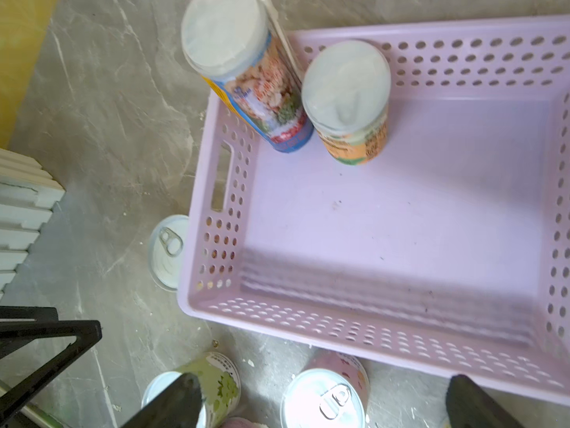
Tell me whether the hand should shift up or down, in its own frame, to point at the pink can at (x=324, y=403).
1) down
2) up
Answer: 1) down
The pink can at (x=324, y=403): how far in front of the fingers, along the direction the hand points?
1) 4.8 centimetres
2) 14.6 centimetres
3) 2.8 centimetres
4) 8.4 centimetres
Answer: 4) 8.4 centimetres
